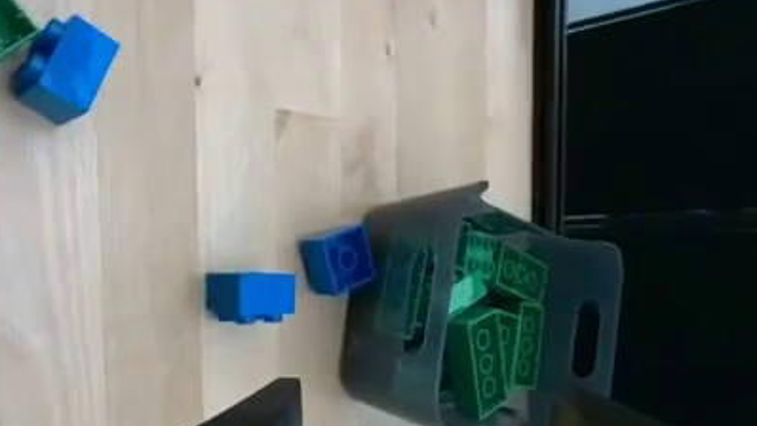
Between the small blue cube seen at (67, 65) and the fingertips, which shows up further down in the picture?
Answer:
the fingertips
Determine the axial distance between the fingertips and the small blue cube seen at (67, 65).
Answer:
15.0 centimeters
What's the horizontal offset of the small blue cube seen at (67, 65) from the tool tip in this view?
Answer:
12.7 centimeters to the left
